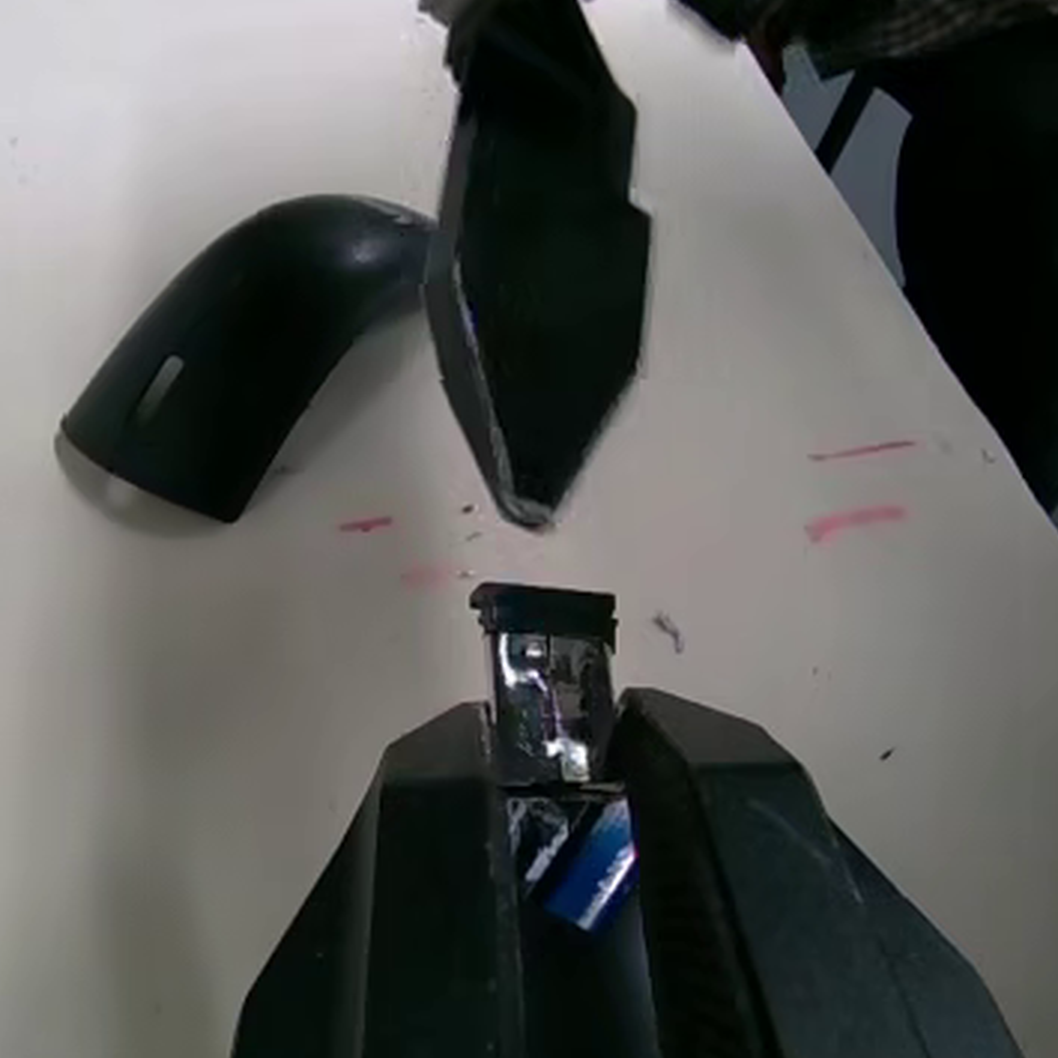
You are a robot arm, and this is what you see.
the all-black mouse cover z distance from camera ... 0.263 m.
the all-black mouse cover span across ... 0.042 m.
the small dark receiver observed depth ... 0.110 m.
